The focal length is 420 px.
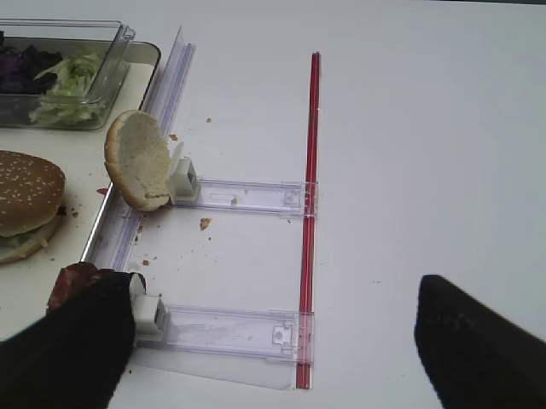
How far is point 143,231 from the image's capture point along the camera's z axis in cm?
38.4

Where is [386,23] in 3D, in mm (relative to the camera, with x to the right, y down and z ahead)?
(152, -232, 578)

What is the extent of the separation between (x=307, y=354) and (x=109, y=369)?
239 millimetres

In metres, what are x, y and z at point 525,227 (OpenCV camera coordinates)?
(0.231, 0.033, 0.388)

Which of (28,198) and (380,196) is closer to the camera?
(28,198)

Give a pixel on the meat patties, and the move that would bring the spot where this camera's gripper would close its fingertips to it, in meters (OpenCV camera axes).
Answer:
[73, 282], offset (-0.136, 0.028, 0.163)

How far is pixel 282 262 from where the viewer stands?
0.37 m

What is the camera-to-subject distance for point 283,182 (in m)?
0.42

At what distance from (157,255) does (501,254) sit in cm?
30.4

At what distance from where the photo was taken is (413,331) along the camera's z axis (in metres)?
0.33

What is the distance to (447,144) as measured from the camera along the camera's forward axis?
17.65 inches

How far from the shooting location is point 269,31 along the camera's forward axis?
56.6cm

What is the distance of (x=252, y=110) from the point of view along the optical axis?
478 mm

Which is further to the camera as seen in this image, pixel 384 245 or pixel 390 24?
pixel 390 24

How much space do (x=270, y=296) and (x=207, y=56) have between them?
1.087 ft

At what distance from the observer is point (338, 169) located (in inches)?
16.86

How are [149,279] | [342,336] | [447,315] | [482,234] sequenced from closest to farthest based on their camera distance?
[447,315]
[342,336]
[149,279]
[482,234]

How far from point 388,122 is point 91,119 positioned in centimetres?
32.3
